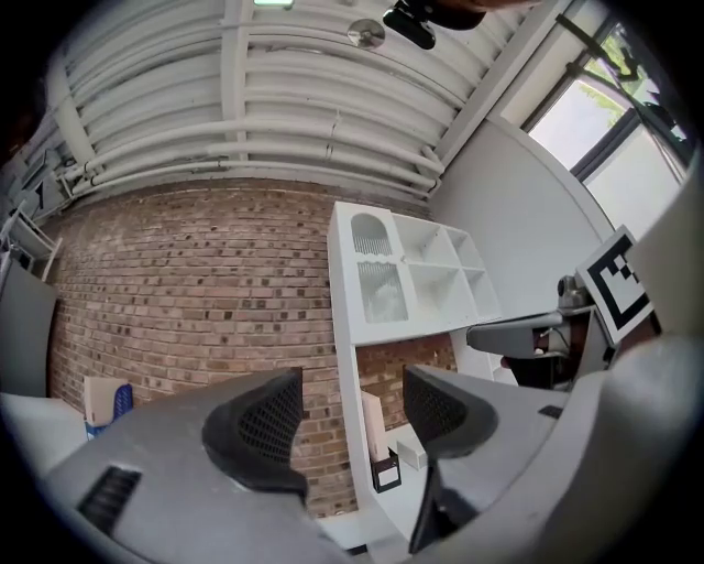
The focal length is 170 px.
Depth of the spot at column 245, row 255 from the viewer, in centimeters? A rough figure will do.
83 cm

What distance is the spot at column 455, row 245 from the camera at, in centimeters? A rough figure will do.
114 cm

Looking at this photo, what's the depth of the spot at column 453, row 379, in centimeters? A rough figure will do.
6 cm

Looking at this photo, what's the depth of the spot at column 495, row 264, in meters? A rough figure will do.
0.97 m

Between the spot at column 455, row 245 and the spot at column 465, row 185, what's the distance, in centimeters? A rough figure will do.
62 cm

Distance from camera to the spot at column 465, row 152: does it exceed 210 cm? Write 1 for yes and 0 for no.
0

